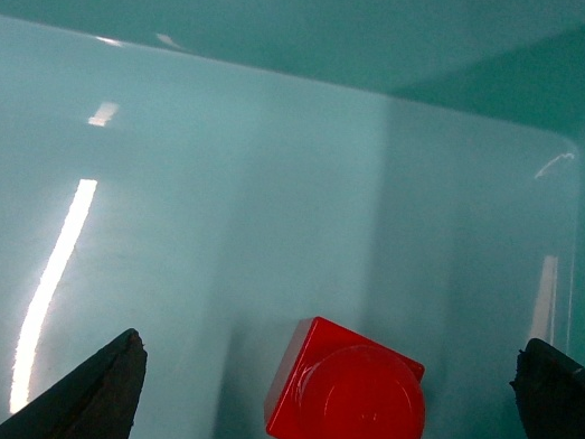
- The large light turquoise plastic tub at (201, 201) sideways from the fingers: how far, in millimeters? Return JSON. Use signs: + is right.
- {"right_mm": -37}
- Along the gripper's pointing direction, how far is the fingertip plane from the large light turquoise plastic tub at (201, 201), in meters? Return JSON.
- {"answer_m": 0.059}
